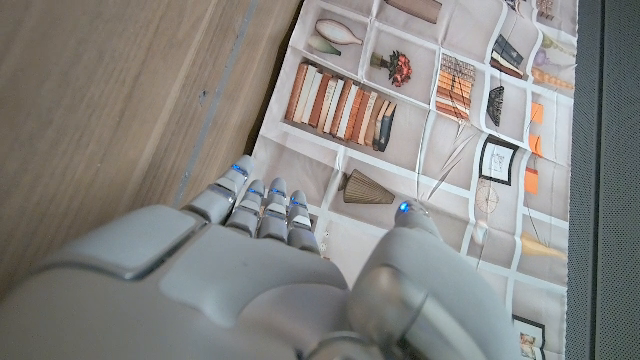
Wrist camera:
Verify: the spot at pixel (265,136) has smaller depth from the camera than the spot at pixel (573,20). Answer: yes
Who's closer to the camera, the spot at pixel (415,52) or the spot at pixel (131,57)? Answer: the spot at pixel (131,57)
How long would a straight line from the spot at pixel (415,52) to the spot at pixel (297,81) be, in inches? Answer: ~13.3 in
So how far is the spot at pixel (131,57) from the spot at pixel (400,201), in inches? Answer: ~20.1 in
